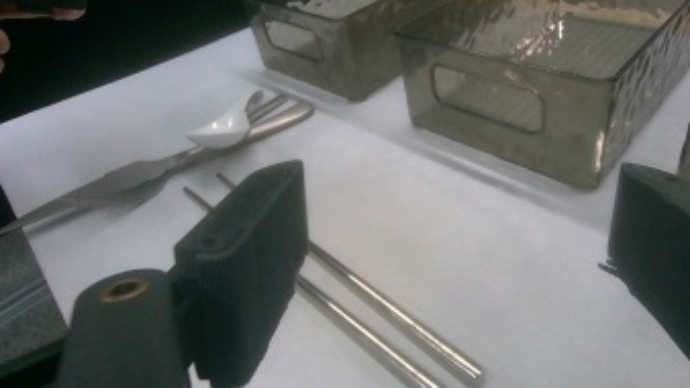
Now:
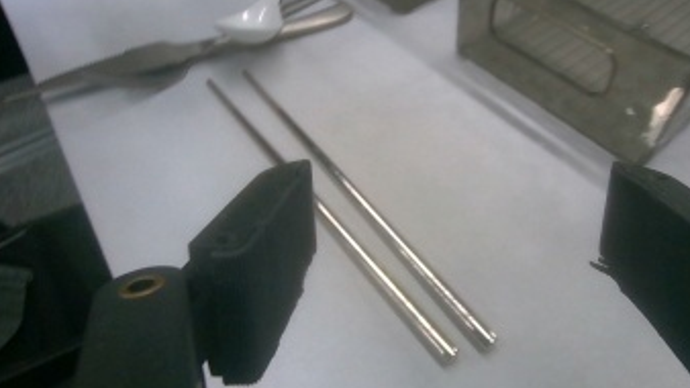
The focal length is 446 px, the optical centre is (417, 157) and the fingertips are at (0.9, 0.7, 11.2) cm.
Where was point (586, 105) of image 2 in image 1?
[533, 145]
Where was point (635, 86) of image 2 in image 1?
[566, 117]
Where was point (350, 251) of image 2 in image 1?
[332, 315]
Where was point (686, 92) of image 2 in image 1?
[610, 113]
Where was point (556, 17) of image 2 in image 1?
[487, 73]
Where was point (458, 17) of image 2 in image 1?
[406, 93]
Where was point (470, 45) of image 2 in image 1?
[422, 116]
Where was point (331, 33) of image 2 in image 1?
[296, 128]
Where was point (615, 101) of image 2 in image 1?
[553, 135]
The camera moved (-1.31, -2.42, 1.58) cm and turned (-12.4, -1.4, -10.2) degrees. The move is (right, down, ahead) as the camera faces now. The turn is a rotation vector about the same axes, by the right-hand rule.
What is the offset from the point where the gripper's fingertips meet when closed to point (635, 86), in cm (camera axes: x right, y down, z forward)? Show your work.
In image 1: (566, 117)
Lens distortion: small
With the camera's turn undone = (566, 117) rotated by (12.4, 1.4, 10.2) degrees = (598, 46)
Parallax in y = 46 − 86 = -40 px
Pixels from centre = 46 − 157 = -111 px
Depth = (focal length × move down − pixels from centre × move ahead) ÷ parallax = (446 × (-2.42) − (-111) × 1.58) ÷ (-40) = (-1079.32 − (-175.38)) ÷ (-40) = -903.94 ÷ (-40) = 22.6 cm
Right of the camera = (x − centre x) × depth ÷ focal length = (635 − 417) × 22.6 ÷ 446 = 11.0 cm
Down from the camera = (y − centre y) × depth ÷ focal length = (86 − 157) × 22.6 ÷ 446 = -3.6 cm
From the fingertips = (right, down, depth) − fingertips = (11.0, -3.6, 22.6) − (0.9, 0.7, 11.2) = (10.1, -4.3, 11.4) cm
Is that point where the fingertips would close? no
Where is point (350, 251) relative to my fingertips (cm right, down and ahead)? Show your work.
In image 1: (332, 315)
Lens distortion: small
With the camera's turn undone = (332, 315) rotated by (12.4, 1.4, 10.2) degrees = (330, 197)
Parallax in y = 197 − 251 = -54 px
Pixels from centre = 197 − 157 = 40 px
Depth = (focal length × move down − pixels from centre × move ahead) ÷ parallax = (446 × (-2.42) − 40 × 1.58) ÷ (-54) = (-1079.32 − 63.2) ÷ (-54) = -1142.52 ÷ (-54) = 21.2 cm
Right of the camera = (x − centre x) × depth ÷ focal length = (350 − 417) × 21.2 ÷ 446 = -3.2 cm
Down from the camera = (y − centre y) × depth ÷ focal length = (251 − 157) × 21.2 ÷ 446 = 4.5 cm
From the fingertips = (right, down, depth) − fingertips = (-3.2, 4.5, 21.2) − (0.9, 0.7, 11.2) = (-4.1, 3.8, 10.0) cm
Is that point where the fingertips would close? no
